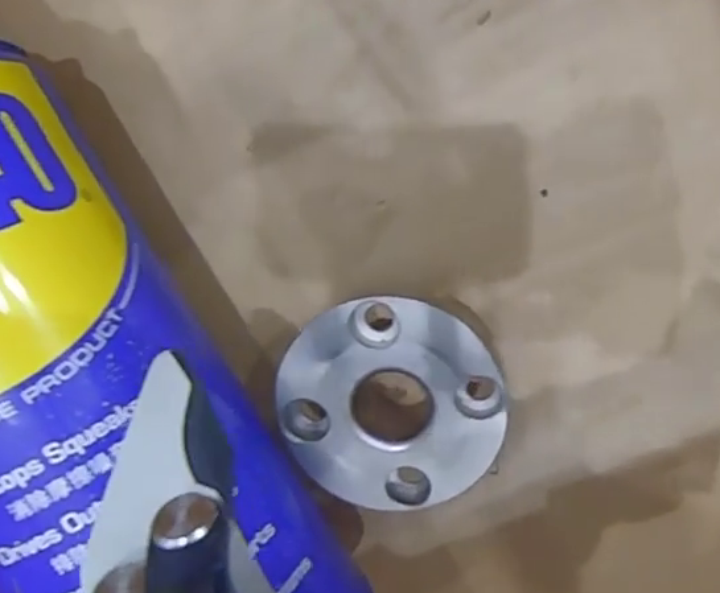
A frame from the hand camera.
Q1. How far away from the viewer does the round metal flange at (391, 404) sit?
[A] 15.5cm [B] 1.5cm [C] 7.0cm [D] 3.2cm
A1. A

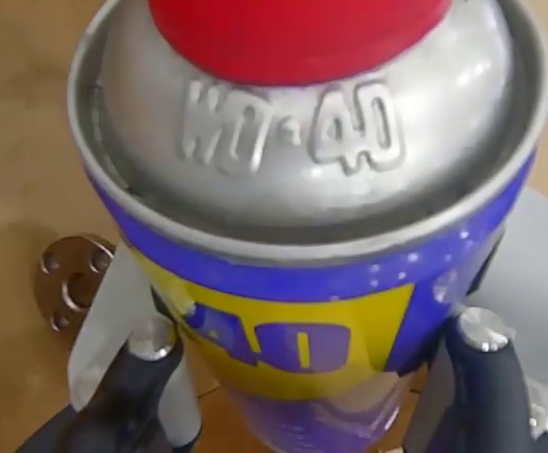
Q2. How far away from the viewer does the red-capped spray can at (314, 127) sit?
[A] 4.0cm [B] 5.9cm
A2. B

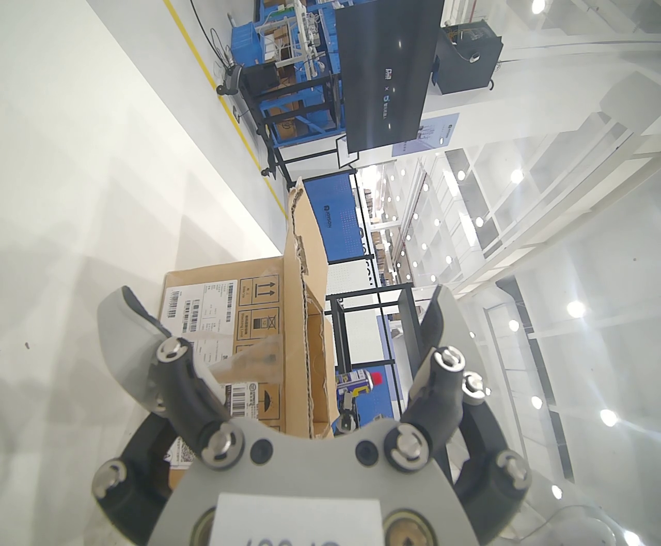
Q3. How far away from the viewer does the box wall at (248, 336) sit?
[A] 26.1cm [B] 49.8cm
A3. A

